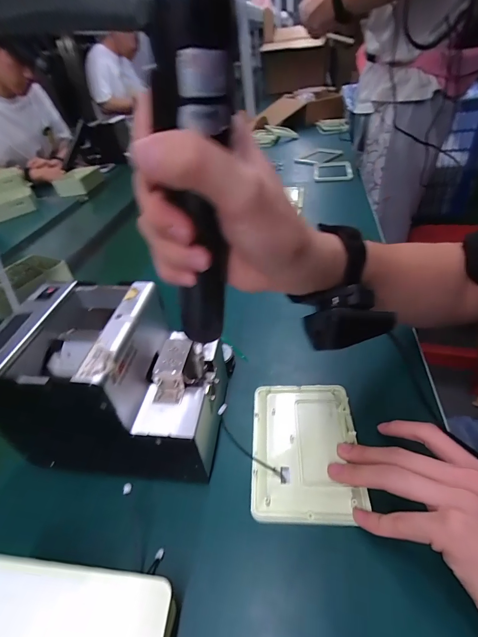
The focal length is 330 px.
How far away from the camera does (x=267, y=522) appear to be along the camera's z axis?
276 millimetres

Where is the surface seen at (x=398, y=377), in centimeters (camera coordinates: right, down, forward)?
(19.2, 7.2, 39.3)

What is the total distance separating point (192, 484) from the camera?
30.6 cm

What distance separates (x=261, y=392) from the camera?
0.369 metres

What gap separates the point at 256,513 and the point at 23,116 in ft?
5.039

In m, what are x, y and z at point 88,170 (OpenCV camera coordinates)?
(-0.489, -0.483, 1.062)

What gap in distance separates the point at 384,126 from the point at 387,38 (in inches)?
6.48

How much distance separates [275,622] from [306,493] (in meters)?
0.087

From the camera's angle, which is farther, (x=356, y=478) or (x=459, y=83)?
(x=459, y=83)

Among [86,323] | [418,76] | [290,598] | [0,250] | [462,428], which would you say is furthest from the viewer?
[0,250]

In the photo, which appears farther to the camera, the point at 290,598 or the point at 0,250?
the point at 0,250

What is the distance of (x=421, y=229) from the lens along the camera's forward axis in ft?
3.651

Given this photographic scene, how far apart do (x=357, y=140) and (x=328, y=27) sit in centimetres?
30.5

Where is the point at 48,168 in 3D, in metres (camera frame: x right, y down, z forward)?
(-0.709, -0.559, 1.218)

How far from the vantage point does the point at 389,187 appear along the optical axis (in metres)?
0.864

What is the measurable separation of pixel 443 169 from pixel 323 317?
1.286 m

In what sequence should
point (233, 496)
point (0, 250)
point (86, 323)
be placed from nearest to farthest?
point (233, 496)
point (86, 323)
point (0, 250)

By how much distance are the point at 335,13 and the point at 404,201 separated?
1.496 feet

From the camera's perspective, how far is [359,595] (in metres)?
0.237

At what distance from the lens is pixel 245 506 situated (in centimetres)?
28.7

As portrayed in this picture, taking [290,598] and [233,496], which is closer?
[290,598]

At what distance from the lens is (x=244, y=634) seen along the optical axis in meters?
0.226

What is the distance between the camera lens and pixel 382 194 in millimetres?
876
